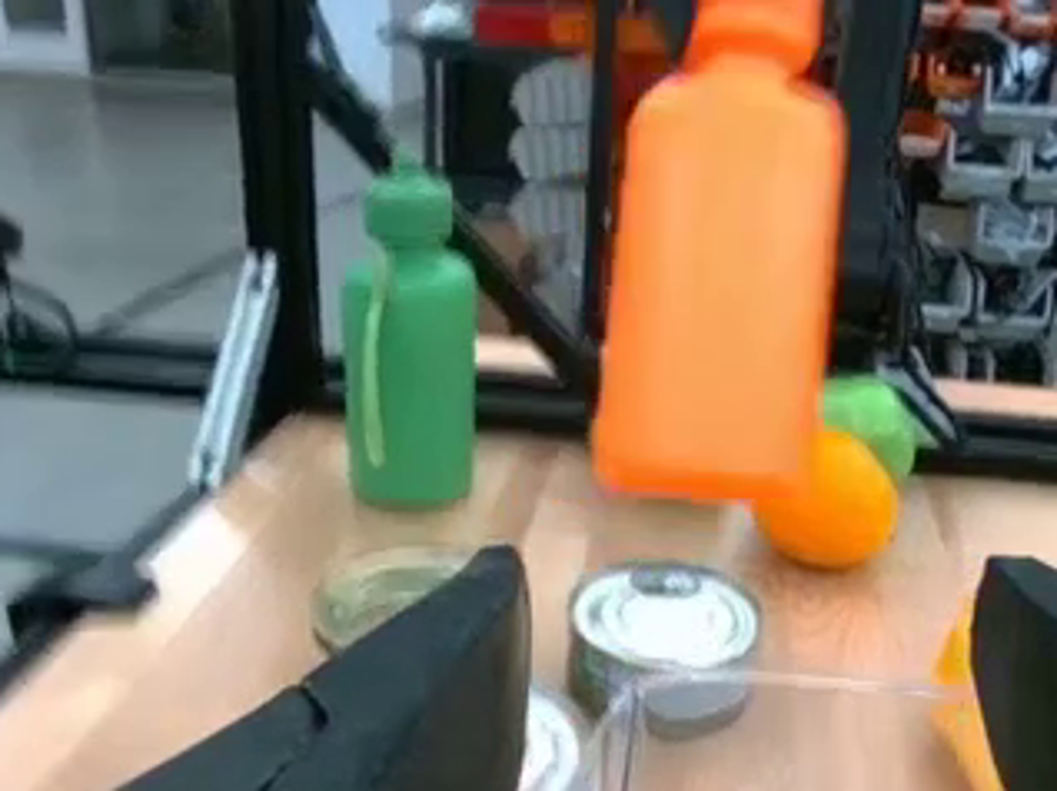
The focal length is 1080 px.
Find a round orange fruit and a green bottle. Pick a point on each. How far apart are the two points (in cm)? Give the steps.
Round orange fruit: at (825, 523), depth: about 55.0 cm
Green bottle: at (413, 284), depth: about 55.7 cm
Difference across the image: about 24.5 cm
Depth difference = 55.7 - 55.0 = 0.7 cm
Total distance = sqrt(difference across the image^2 + depth difference^2) = sqrt(24.5^2 + 0.7^2) = 24.5 cm
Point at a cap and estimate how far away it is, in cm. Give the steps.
Pixel: (407, 201)
Edge pixels: (367, 204), (453, 204)
Size in pixels = 453 - 367 = 86 px
True size: about 4.4 cm
Depth = focal length * true size / size in pixels = 1080 * 4.4 / 86 = 55.3 cm
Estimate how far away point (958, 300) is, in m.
2.266
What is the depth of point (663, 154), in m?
0.325
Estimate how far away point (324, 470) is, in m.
0.643
